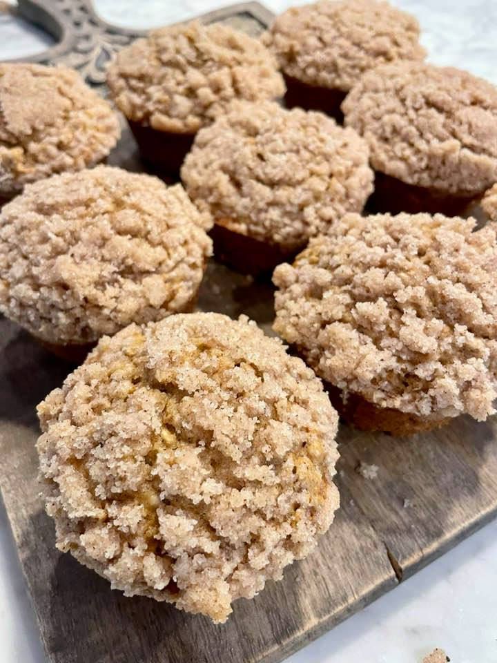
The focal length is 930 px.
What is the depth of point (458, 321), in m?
0.282
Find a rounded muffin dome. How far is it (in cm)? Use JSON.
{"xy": [190, 460], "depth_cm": 24.3}
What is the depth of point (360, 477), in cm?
30.0
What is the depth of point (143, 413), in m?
0.251
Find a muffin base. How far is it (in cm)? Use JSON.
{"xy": [378, 416], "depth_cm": 29.7}
